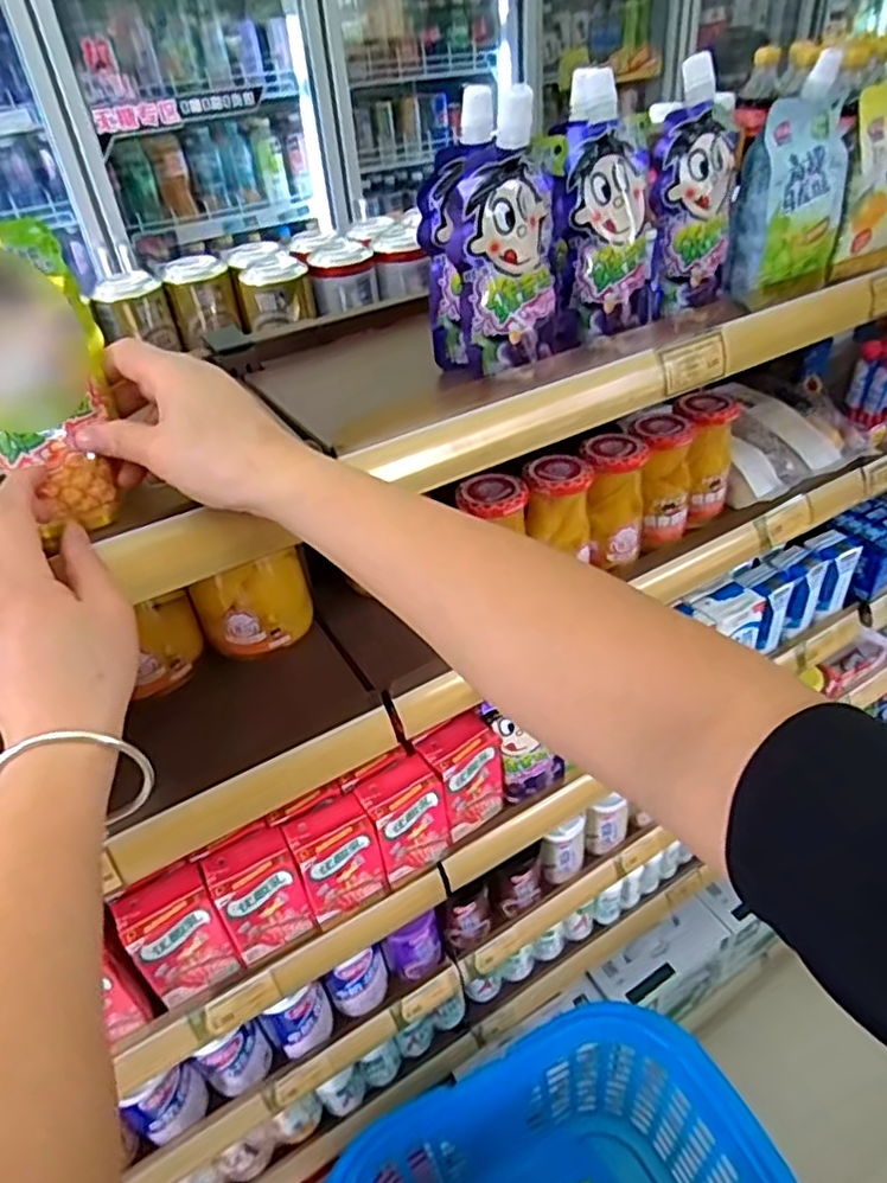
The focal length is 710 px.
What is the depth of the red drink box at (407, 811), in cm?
63.5
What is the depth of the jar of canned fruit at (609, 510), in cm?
64.9
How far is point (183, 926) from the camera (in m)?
0.543
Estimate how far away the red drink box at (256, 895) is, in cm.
59.0
